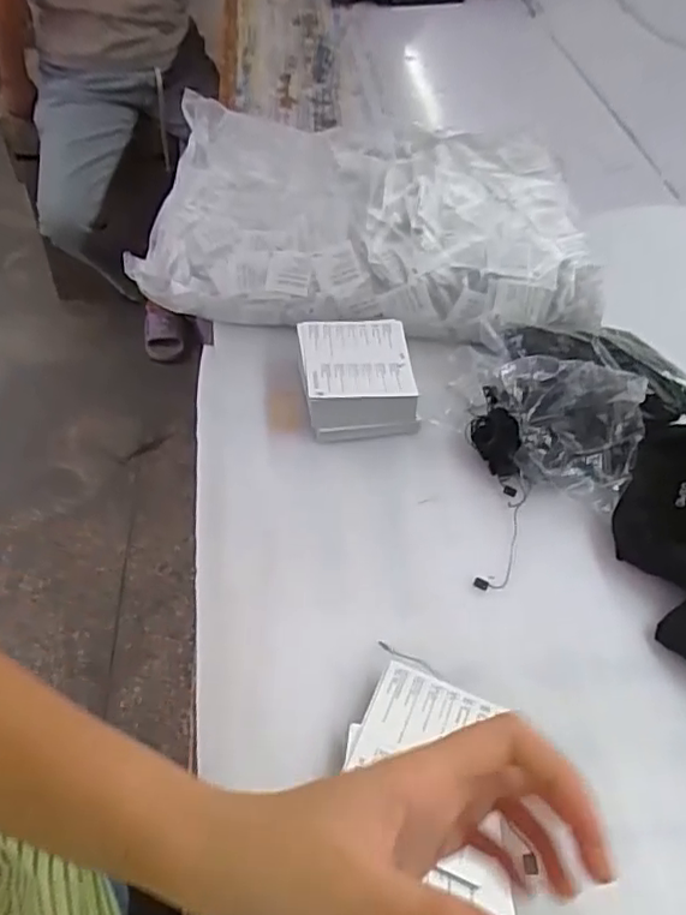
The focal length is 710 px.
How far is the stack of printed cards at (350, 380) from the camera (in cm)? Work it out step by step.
Opposite edges: (303, 380), (415, 380)
Real span ≈ 9.8 cm
Span in pixels = 415 − 303 = 112 px
Depth = focal length × real span / span in pixels = 710 × 9.8 / 112 = 62.1 cm
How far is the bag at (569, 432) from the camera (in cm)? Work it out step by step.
Opposite edges: (469, 432), (644, 432)
Real span ≈ 14.0 cm
Span in pixels = 644 − 469 = 175 px
Depth = focal length × real span / span in pixels = 710 × 14.0 / 175 = 56.8 cm
